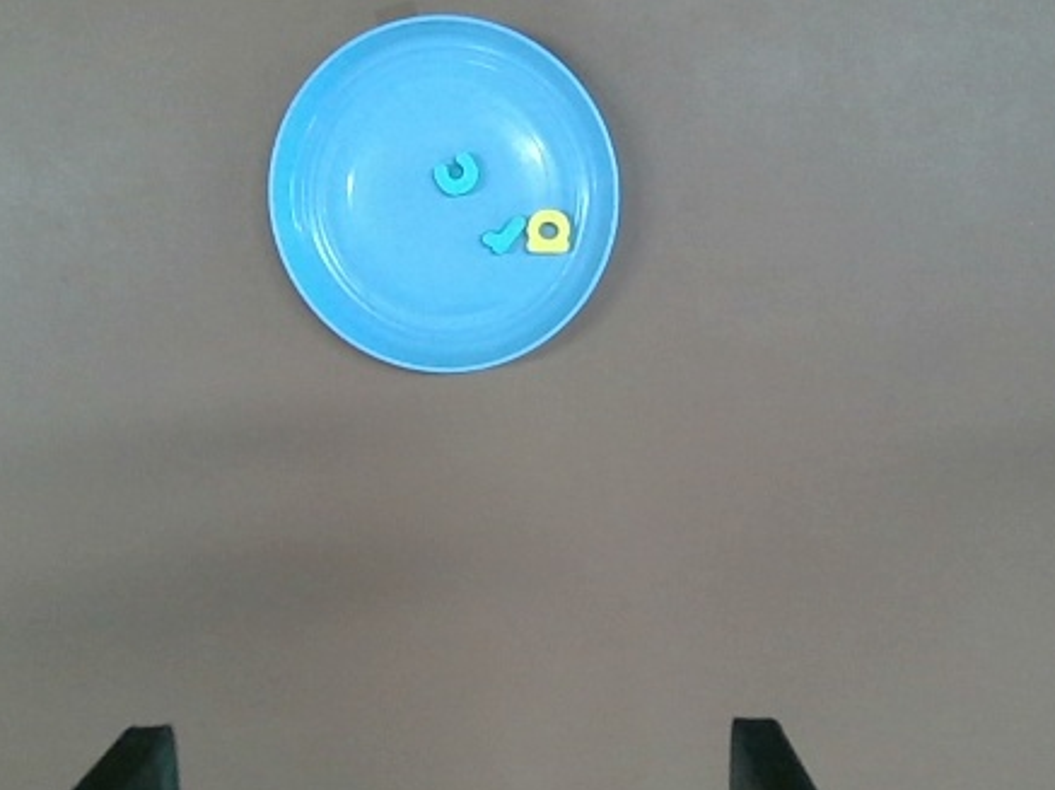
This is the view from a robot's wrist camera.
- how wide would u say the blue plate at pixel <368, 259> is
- roughly 0.198 meters
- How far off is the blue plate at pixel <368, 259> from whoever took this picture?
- I'd estimate 0.553 meters.
